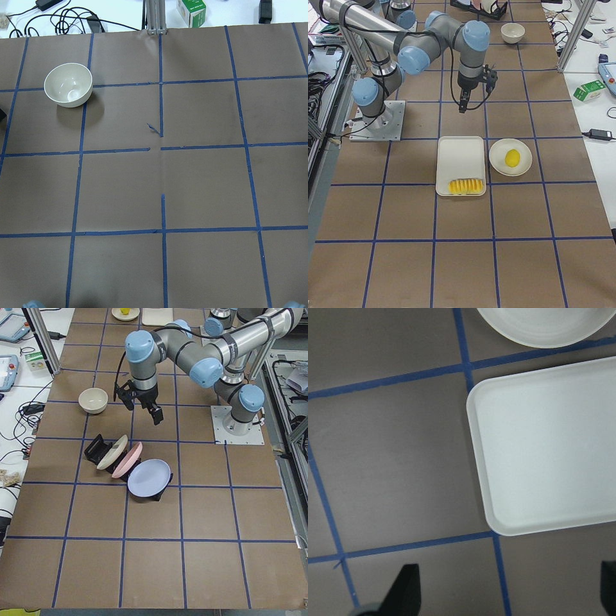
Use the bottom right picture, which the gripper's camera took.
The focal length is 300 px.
What is the fingertip distance to the white tray at 555,449? -> approximately 27.4 cm
